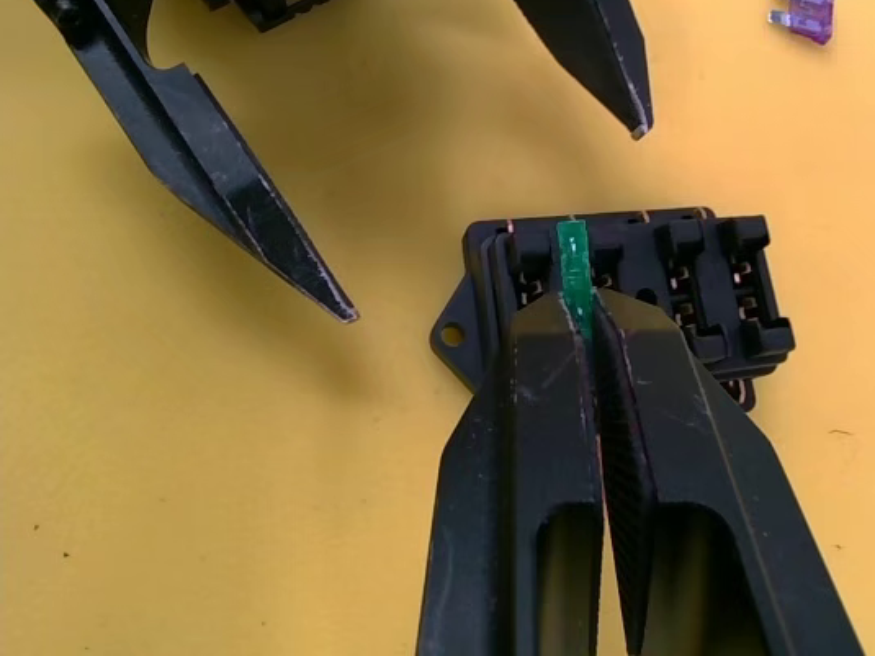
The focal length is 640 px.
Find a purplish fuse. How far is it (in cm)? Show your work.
Pixel: (802, 8)
Endpoints: (774, 9), (833, 17)
Apparent size = sqrt((833 - 774)^2 + (17 - 9)^2) = 60 px
Physical size: about 1.8 cm
Distance from the camera = focal length * physical size / apparent size = 640 * 1.8 / 60 = 19.2 cm
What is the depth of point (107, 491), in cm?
11.8
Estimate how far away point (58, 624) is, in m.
0.111
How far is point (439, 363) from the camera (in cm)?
13.9
